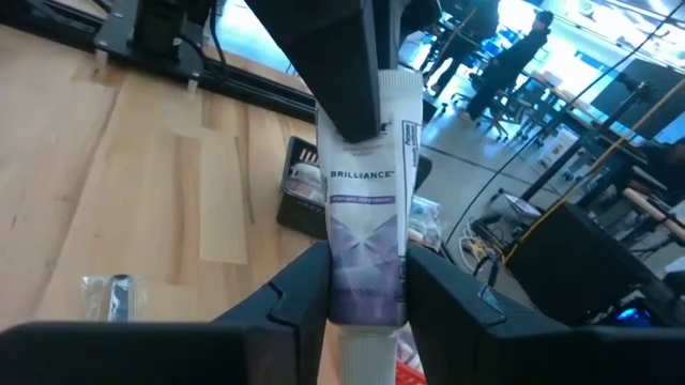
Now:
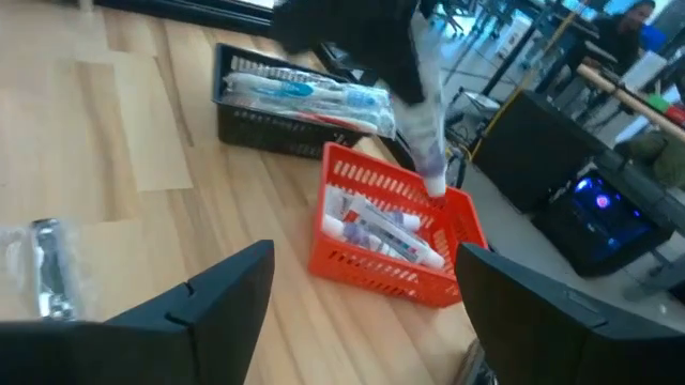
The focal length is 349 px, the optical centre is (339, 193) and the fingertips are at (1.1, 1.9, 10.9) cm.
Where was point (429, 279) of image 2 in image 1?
out of view
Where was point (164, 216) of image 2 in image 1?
[218, 288]
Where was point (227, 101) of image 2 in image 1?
[292, 189]
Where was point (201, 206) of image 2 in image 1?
[251, 283]
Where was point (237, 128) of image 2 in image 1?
[294, 215]
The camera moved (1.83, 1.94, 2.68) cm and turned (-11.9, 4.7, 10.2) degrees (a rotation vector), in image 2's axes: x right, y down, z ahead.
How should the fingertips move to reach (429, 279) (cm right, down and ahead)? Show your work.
Same point in image 1: out of view, so can't triangulate
Estimated depth ≈ 25.5 cm
Right of the camera = (x - centre x) × depth / focal length = (429 - 339) × 25.5 / 349 = 6.6 cm
Down from the camera = (y - centre y) × depth / focal length = (279 - 193) × 25.5 / 349 = 6.3 cm
From the fingertips = (right, down, depth) - fingertips = (6.6, 6.3, 25.5) - (1.1, 1.9, 10.9) = (5.5, 4.4, 14.6) cm
Between the fingers? no
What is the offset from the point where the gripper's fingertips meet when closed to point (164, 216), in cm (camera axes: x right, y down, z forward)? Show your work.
Same point in image 1: (218, 288)
Lens distortion: small
With the camera's turn undone = (218, 288) rotated by (11.9, -4.7, -10.2) degrees = (203, 237)
Disparity in x = 203 - 164 = 39 px
Pixels from centre = 203 - 339 = -136 px
Depth = (focal length × move right - pixels from centre × move ahead) / disparity = (349 × 1.83 - (-136) × 2.68) / 39 = (638.67 - (-364.48)) / 39 = 1003.15 / 39 = 25.7 cm
Right of the camera ≈ -13.1 cm
Down from the camera ≈ 1.7 cm
From the fingertips = (right, down, depth) - fingertips = (-13.1, 1.7, 25.7) - (1.1, 1.9, 10.9) = (-14.2, -0.2, 14.8) cm
Between the fingers? no
